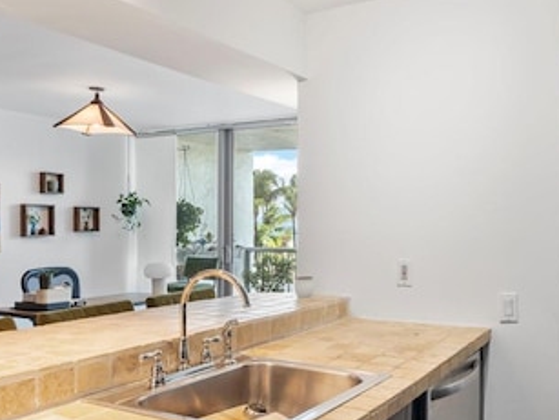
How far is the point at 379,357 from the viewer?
2112mm

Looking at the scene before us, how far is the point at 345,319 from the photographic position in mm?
2855

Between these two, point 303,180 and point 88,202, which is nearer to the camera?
point 303,180

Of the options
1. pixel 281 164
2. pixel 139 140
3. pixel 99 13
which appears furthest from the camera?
pixel 139 140

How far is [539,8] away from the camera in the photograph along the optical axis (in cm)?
240

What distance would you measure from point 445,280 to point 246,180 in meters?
4.17

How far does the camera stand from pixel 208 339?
204 centimetres

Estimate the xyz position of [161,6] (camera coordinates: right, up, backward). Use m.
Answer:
(-0.41, 0.72, -2.19)

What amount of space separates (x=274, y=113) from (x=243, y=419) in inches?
175

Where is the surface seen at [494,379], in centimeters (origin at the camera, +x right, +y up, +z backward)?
(91, -71, -251)

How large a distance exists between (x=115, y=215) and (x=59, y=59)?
3434 millimetres

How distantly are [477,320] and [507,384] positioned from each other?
28cm

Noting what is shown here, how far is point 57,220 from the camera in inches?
272

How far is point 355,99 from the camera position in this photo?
113 inches

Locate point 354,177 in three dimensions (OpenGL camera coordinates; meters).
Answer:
(0.36, 0.16, -2.88)

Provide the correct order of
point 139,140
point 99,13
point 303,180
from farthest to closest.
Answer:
1. point 139,140
2. point 303,180
3. point 99,13

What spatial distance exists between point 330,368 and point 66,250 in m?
5.64

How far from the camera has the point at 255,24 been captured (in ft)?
8.75

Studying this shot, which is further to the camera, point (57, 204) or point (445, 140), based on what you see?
point (57, 204)

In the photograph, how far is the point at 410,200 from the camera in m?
2.72

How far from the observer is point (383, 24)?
2796 mm

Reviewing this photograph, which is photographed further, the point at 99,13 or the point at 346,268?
the point at 346,268

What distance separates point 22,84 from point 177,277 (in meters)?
2.91
